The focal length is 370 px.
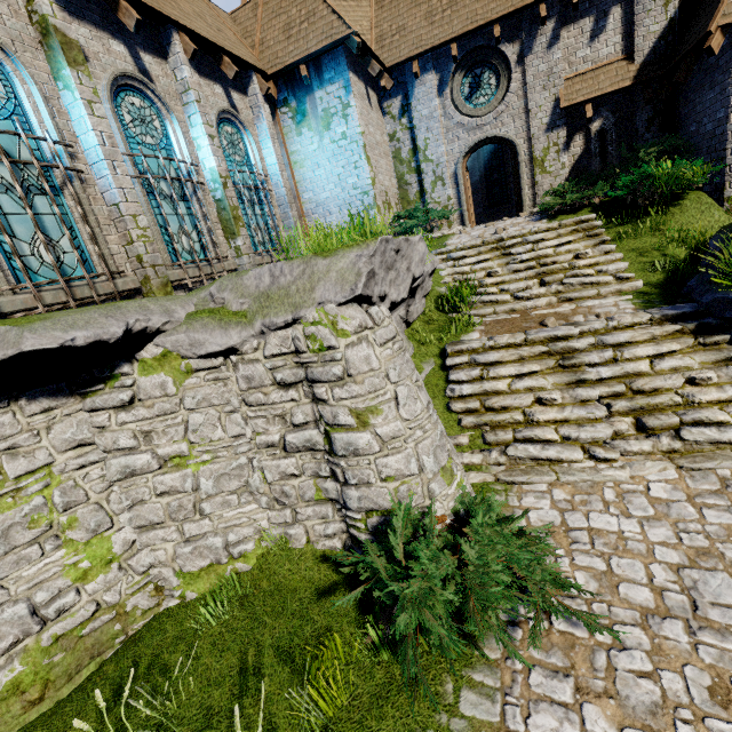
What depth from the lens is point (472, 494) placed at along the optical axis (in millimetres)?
5547

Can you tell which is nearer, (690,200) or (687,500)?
(687,500)

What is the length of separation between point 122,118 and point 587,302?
1075 cm

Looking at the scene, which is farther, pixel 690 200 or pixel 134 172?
pixel 690 200

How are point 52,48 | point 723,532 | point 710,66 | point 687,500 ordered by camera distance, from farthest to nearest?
point 710,66 → point 52,48 → point 687,500 → point 723,532

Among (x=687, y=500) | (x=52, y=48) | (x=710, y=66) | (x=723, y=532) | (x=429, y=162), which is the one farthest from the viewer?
(x=429, y=162)

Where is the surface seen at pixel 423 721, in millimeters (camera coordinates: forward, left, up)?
(3350, -529, -3250)

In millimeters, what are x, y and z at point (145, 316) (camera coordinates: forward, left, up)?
(4855, 2921, 660)

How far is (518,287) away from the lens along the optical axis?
9328 millimetres

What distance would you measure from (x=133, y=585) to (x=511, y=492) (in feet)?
18.6

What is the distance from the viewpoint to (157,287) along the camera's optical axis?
24.3 ft

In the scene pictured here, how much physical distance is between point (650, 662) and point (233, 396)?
547 cm

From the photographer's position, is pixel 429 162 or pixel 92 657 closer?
pixel 92 657

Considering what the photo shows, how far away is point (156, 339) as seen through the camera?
4.98 meters

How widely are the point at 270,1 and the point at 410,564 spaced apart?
17100mm

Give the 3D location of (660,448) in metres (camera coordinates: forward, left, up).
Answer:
(5.61, -4.51, -1.27)

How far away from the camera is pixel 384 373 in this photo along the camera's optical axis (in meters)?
4.81

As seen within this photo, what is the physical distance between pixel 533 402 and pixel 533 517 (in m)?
2.24

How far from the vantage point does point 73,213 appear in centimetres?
657

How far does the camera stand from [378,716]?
344 cm

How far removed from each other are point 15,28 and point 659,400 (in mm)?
12165

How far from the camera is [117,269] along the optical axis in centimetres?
714

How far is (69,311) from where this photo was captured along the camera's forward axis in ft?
15.4
